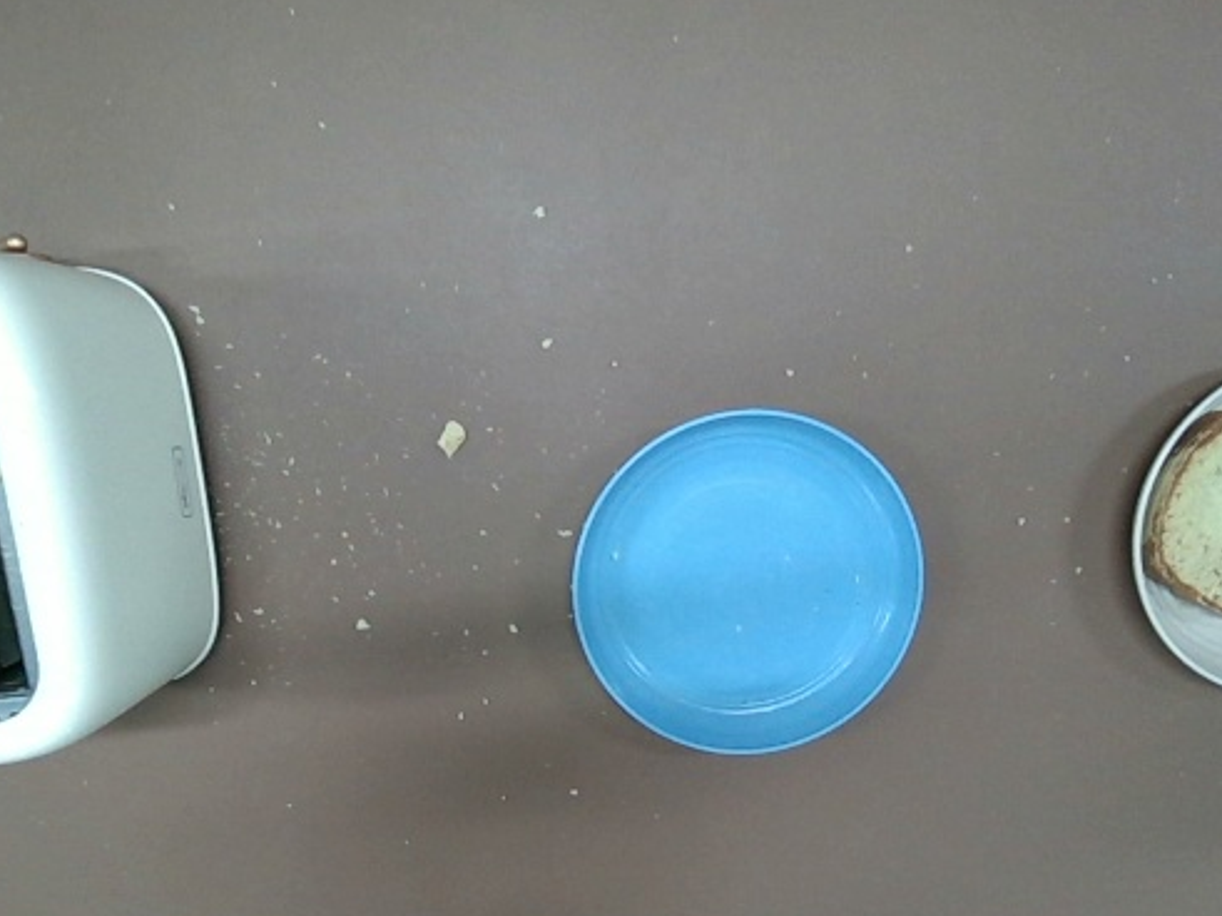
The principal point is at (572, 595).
- Give me the signed offset of the toaster from the camera along each of the axes x forward, y right, z up, in millimeters.
= (387, -226, 87)
